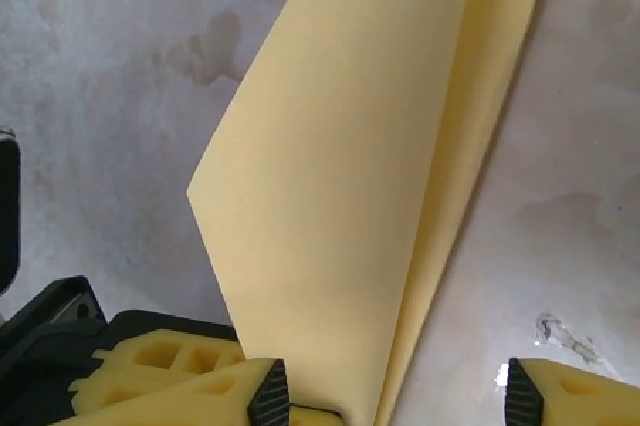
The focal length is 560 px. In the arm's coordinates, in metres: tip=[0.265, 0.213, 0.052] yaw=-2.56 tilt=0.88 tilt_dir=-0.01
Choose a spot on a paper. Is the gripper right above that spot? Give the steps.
Paper: pixel (295, 200)
Spot straight below the gripper: (532, 332)
Error right in the picture: about -0.032 m
Error up in the picture: about 0.029 m
Picture right, in the arm's axes = (cos(yaw), sin(yaw)) = (cos(-2.56), sin(-2.56)) = (-0.836, -0.549)
Picture up, in the arm's axes = (-sin(yaw), cos(yaw)) = (0.549, -0.836)
Move = error right * picture right + error up * picture up = -0.032 * (-0.836, -0.549) + 0.029 * (0.549, -0.836) = (0.043, -0.007) m
Target = tip + move = (0.265, 0.213) + (0.043, -0.007) = (0.308, 0.206) m
Distance to move = sqrt(0.043^2 + (-0.007)^2) = 0.044 m
Lined up (within 0.02 m)? 0.044 >= 0.02, so no
